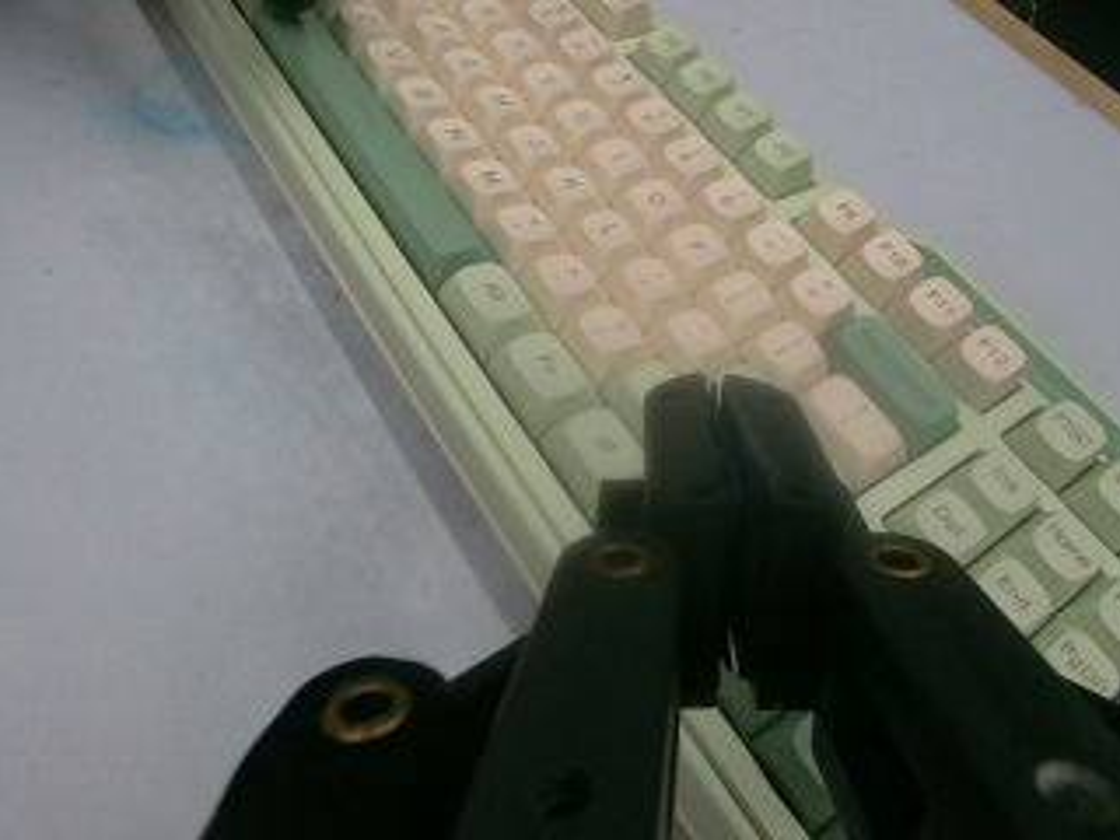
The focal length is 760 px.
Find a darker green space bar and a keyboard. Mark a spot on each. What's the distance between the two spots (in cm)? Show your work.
Darker green space bar: pixel (414, 204), depth ≈ 18.7 cm
Keyboard: pixel (596, 236), depth ≈ 19.4 cm
Difference in the image plane ≈ 4.5 cm
Depth difference = 19.4 − 18.7 = 0.7 cm
Distance = √(difference in the image plane² + depth difference²) = √(4.5² + 0.7²) = 4.6 cm
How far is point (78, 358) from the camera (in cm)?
17.1
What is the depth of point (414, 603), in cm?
15.9
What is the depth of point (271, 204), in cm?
21.3
